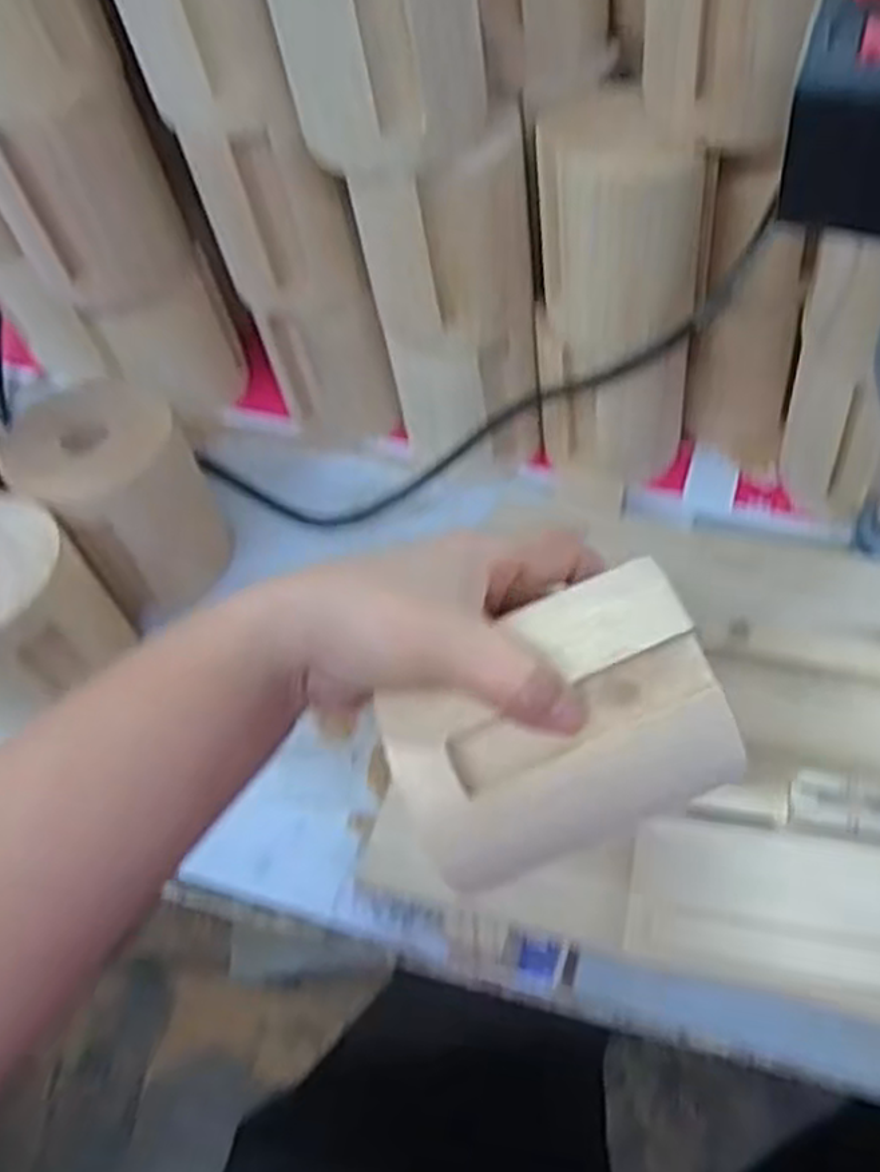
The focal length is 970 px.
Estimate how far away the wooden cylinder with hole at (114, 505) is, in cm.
49.0
